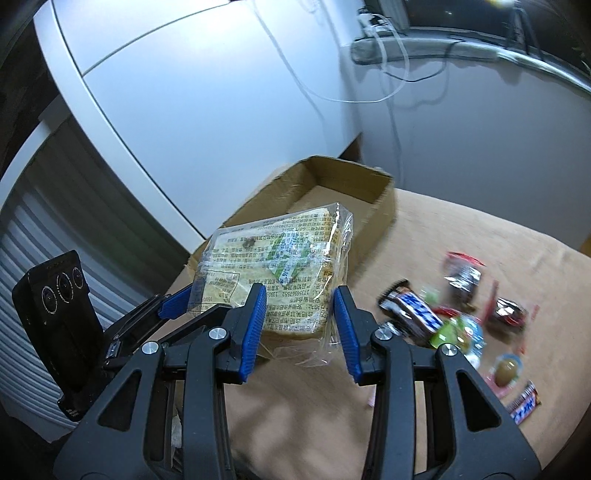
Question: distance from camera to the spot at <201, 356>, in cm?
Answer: 6.4 centimetres

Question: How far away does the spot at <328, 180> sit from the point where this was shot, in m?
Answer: 0.365 metres

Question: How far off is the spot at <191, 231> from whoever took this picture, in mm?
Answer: 389 millimetres

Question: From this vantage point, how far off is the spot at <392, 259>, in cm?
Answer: 25.7 centimetres

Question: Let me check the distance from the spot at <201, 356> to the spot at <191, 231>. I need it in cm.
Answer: 36.7 centimetres

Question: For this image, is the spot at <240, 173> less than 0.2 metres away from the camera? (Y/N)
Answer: N

